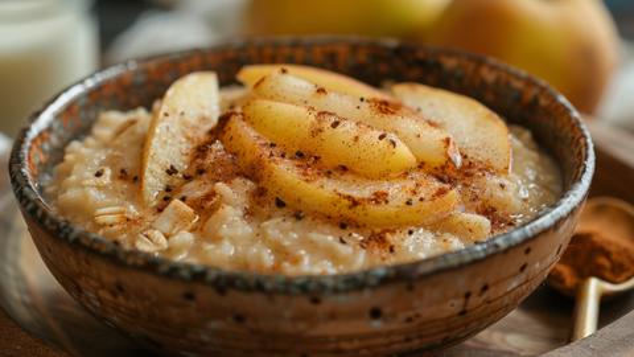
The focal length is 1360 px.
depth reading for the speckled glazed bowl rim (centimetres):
33.8
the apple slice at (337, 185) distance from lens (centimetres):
38.1
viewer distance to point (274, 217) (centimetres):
37.8
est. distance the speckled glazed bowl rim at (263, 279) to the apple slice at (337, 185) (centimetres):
5.2
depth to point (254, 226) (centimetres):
37.5
